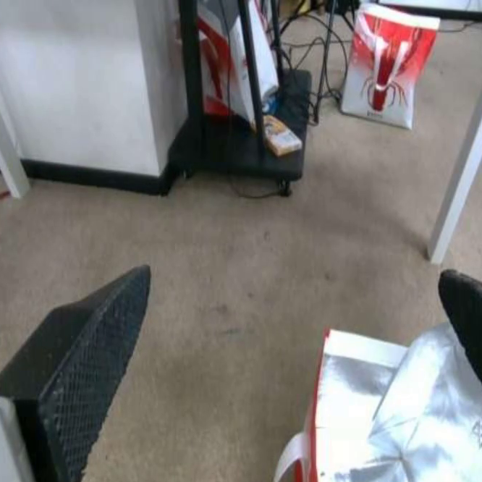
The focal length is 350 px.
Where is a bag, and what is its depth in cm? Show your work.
Pixel: (393, 40)
Edge pixels: (350, 56), (419, 72)
Span in pixels = sqrt((419 - 350)^2 + (72 - 56)^2) = 71 px
True span: about 25.4 cm
Distance from the camera = focal length * true span / span in pixels = 350 * 25.4 / 71 = 125.2 cm
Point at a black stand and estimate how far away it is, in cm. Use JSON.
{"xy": [212, 145], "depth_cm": 108.7}
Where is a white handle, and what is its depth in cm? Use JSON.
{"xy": [297, 447], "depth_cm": 35.7}
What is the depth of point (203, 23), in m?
0.973
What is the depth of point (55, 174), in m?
1.055
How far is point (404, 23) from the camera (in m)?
1.244
